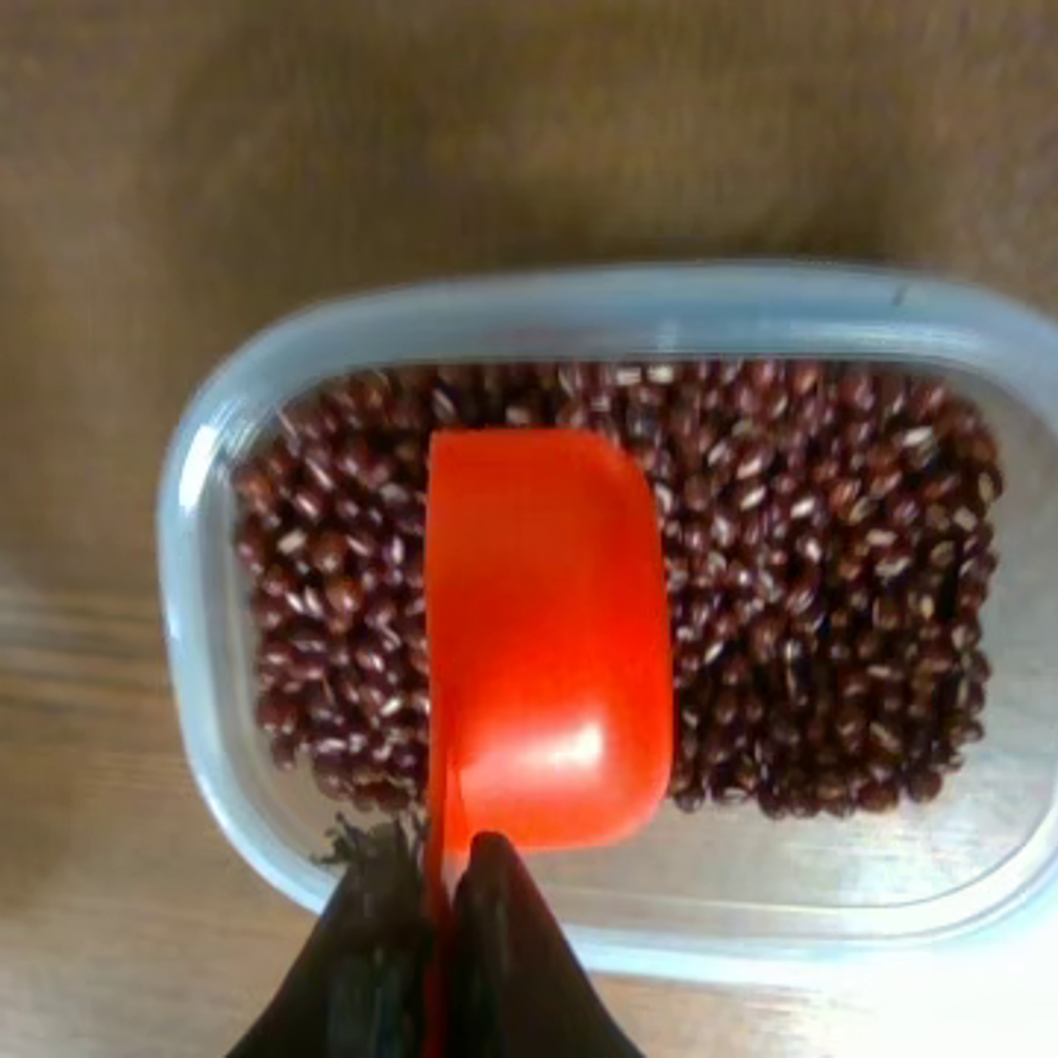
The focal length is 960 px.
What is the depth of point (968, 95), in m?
0.188
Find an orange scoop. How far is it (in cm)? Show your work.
Pixel: (542, 559)
Opposite edges: (543, 429), (553, 846)
Size in pixels = sqrt((553 - 543)^2 + (846 - 429)^2) = 417 px
Real size: about 5.1 cm
Distance = focal length * real size / size in pixels = 960 * 5.1 / 417 = 11.7 cm
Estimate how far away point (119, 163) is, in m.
0.229
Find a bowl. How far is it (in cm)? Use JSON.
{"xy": [712, 871], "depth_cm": 24.3}
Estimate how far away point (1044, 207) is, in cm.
19.0
